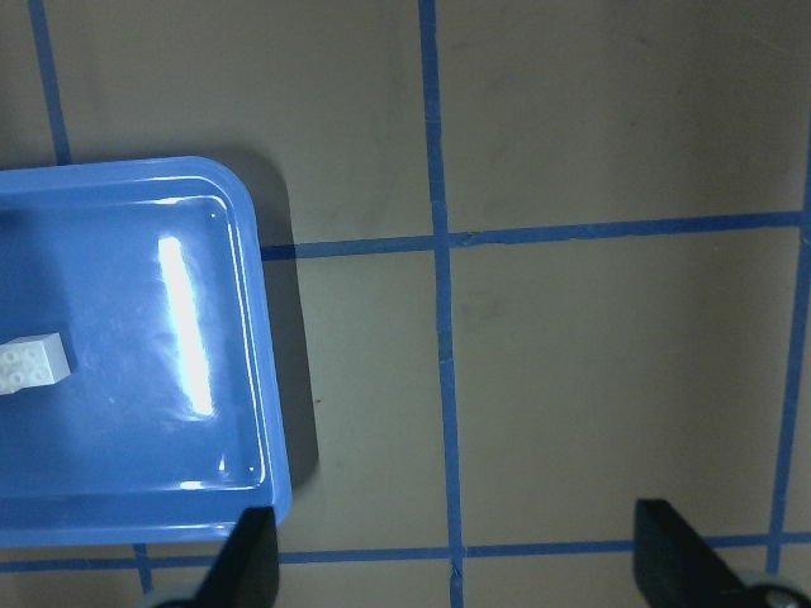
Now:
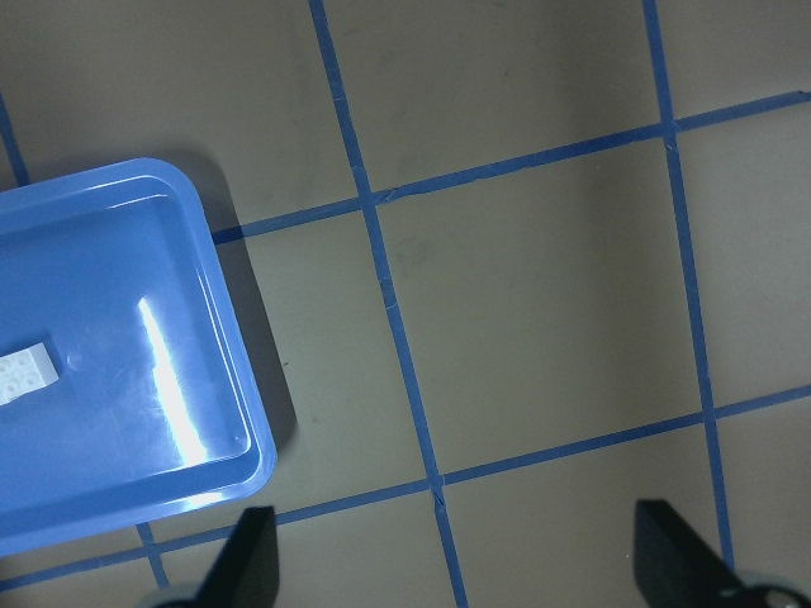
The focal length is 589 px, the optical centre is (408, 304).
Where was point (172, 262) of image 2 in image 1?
[213, 272]
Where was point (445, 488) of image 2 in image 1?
[466, 560]
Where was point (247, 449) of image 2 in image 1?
[260, 482]
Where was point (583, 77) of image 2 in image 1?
[722, 143]
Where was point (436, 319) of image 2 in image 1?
[493, 384]
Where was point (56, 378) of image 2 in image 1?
[68, 373]
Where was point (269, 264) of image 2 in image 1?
[319, 291]
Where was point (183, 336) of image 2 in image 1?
[211, 352]
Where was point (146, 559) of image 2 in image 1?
[136, 570]
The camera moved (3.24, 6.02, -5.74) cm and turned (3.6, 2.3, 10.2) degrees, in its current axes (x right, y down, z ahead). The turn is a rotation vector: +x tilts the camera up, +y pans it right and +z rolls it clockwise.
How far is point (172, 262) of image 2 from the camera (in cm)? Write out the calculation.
In image 1: (213, 272)
Lens distortion: small
With the camera's turn undone = (213, 272) rotated by (-3.6, -2.3, -10.2) degrees = (187, 346)
Shift in y = 346 − 262 = 84 px
Pixels from centre = 346 − 304 = 42 px
Depth = (focal length × move down − pixels from centre × move ahead) ÷ shift = (589 × 6.02 − 42 × (-5.74)) ÷ 84 = (3545.78 − (-241.08)) ÷ 84 = 3786.86 ÷ 84 = 45.1 cm
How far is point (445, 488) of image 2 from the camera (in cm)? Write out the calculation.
In image 1: (466, 560)
Lens distortion: small
With the camera's turn undone = (466, 560) rotated by (-3.6, -2.3, -10.2) degrees = (492, 591)
Shift in y = 591 − 488 = 103 px
Pixels from centre = 591 − 304 = 287 px
Depth = (focal length × move down − pixels from centre × move ahead) ÷ shift = (589 × 6.02 − 287 × (-5.74)) ÷ 103 = (3545.78 − (-1647.38)) ÷ 103 = 5193.16 ÷ 103 = 50.4 cm
